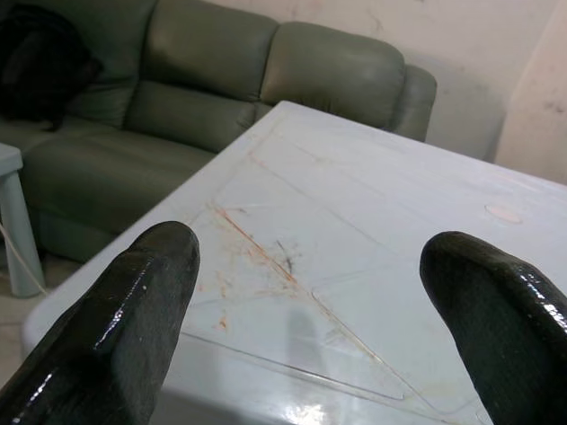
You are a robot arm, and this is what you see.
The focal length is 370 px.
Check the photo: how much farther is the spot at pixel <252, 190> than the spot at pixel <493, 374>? approximately 297 mm
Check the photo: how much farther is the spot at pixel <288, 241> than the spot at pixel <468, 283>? approximately 217 mm
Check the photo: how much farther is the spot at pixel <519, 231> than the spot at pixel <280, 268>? approximately 204 mm
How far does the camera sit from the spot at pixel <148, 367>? approximately 71 mm
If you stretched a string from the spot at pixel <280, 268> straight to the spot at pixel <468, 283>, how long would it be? approximately 188 mm
